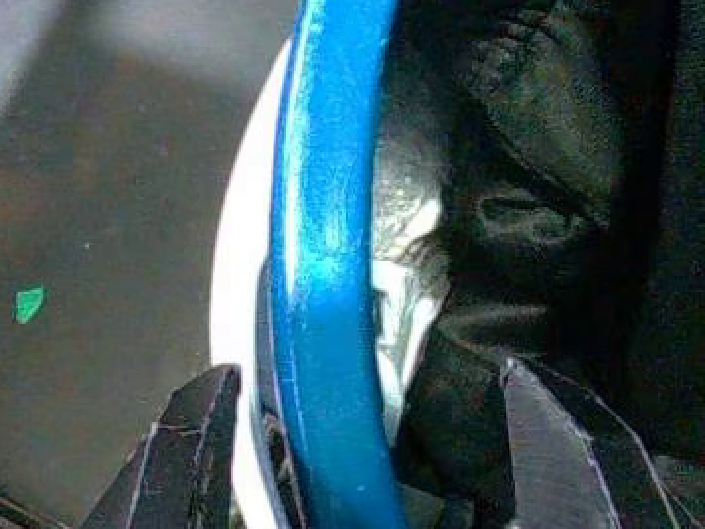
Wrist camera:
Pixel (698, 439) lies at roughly 20.9 centimetres from the camera.
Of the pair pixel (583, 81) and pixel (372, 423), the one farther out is pixel (583, 81).
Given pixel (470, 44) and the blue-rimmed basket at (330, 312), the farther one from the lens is pixel (470, 44).
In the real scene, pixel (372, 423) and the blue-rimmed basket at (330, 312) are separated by 1.7 centimetres, point to point.
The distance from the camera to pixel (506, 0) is 17.7 centimetres.
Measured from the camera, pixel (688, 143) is 16.8 centimetres away.
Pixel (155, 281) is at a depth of 42.5 centimetres.
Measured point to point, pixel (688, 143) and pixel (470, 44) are 5.1 centimetres apart.
